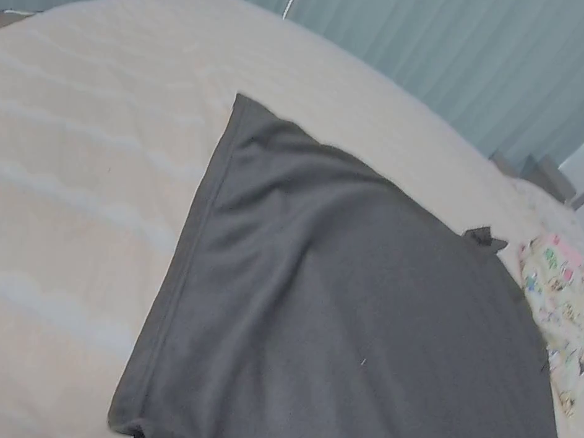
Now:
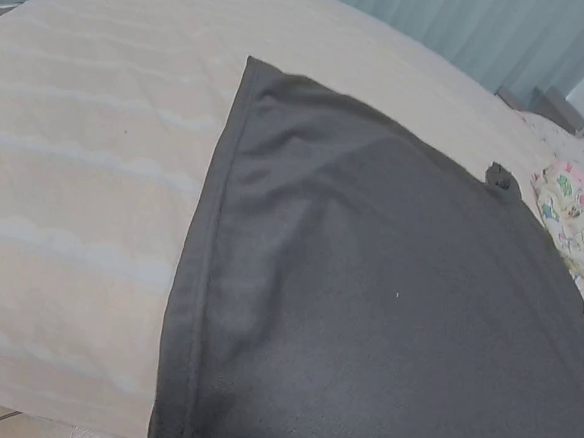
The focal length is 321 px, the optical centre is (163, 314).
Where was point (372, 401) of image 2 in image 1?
out of view
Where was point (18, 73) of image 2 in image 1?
[12, 90]
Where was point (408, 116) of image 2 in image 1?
[403, 181]
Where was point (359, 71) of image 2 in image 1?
[360, 130]
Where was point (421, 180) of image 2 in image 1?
[410, 253]
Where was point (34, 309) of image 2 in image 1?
out of view
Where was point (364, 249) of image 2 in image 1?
[343, 326]
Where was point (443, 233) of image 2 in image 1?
[426, 311]
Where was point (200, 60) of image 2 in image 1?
[201, 102]
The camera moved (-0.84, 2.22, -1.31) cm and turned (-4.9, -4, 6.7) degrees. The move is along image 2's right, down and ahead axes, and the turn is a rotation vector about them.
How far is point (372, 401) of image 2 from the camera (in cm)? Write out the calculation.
Same point in image 1: out of view, so can't triangulate
Estimated depth ≈ 16.3 cm
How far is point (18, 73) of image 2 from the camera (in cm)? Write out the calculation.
Same point in image 1: (12, 90)
Lens distortion: too large to triangulate
Estimated depth ≈ 24.9 cm
